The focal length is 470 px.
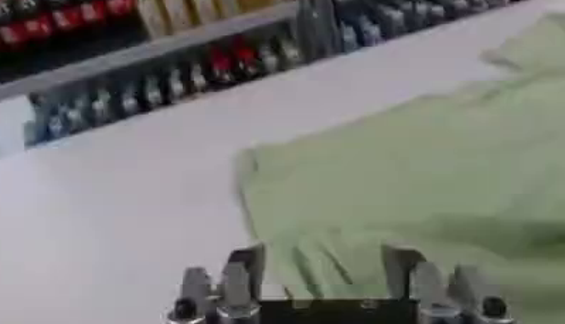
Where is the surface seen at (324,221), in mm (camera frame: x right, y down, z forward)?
(35, 48, 383)

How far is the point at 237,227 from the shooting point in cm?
40.5

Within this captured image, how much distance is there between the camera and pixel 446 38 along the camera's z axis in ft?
2.144

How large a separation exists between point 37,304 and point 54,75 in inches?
40.19

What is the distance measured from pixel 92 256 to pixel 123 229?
36mm

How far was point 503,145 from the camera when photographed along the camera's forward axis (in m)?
0.413

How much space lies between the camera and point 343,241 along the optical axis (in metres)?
0.357

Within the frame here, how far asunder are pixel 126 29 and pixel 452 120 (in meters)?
1.067

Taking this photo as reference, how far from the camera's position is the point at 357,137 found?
48.2 cm

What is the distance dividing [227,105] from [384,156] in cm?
26.1

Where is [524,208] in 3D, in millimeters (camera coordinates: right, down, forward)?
(179, 34, 341)

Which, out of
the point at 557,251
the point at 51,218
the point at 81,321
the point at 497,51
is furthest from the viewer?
the point at 497,51

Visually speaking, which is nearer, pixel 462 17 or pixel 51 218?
pixel 51 218

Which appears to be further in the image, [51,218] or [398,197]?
[51,218]

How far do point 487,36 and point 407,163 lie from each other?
1.053ft

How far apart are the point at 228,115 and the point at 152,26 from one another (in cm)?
79.6

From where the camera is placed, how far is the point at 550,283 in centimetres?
28.5

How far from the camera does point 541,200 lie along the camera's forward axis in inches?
13.53

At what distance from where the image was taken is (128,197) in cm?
48.4

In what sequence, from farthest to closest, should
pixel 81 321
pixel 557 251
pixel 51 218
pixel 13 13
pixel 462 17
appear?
pixel 462 17 > pixel 13 13 > pixel 51 218 > pixel 81 321 > pixel 557 251

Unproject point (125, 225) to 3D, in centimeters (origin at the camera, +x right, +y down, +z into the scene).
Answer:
(-14.7, 5.9, 44.4)

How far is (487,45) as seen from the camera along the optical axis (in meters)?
0.604

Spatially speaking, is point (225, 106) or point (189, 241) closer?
point (189, 241)
